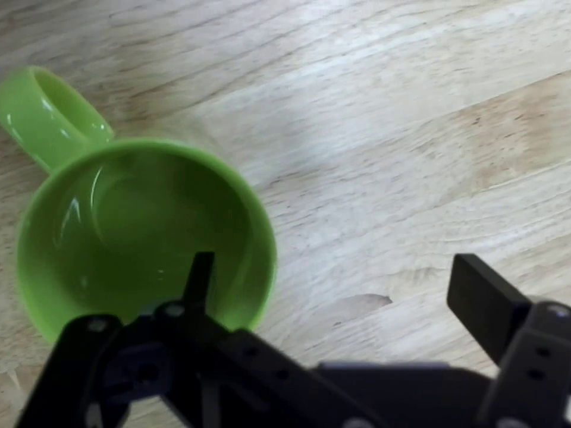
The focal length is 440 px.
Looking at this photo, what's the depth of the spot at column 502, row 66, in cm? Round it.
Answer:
25 centimeters.
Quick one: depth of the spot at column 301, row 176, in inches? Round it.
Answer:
10 inches.
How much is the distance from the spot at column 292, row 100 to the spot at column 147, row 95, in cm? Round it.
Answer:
7 centimeters.
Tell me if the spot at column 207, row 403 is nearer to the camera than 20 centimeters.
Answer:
Yep.
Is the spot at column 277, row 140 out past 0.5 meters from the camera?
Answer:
Nope.
